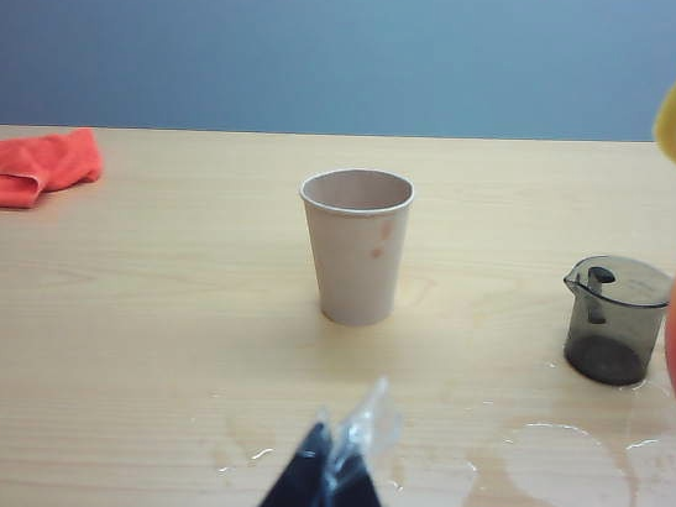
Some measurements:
> Okay, and how long is the paper cup?
A) 11.2 cm
B) 20.3 cm
C) 6.2 cm
D) 3.4 cm
A
> Does the paper cup measure less than 3 cm from side to side?
A) No
B) Yes
A
> Which is closer to the camera if you compare the paper cup and the red cloth?
A) the red cloth
B) the paper cup
B
